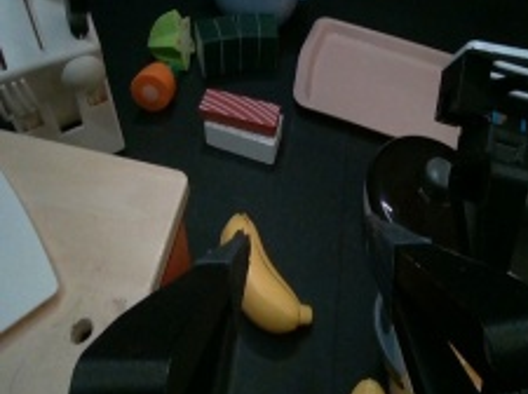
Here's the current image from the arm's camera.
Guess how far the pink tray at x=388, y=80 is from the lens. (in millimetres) 474 millimetres
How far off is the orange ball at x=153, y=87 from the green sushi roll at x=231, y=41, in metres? 0.093 metres
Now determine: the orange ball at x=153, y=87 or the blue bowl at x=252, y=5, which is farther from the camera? The blue bowl
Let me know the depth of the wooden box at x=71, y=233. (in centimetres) 18.0 centimetres
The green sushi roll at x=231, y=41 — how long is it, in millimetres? 93 millimetres
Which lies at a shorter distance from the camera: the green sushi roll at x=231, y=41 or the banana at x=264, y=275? The banana
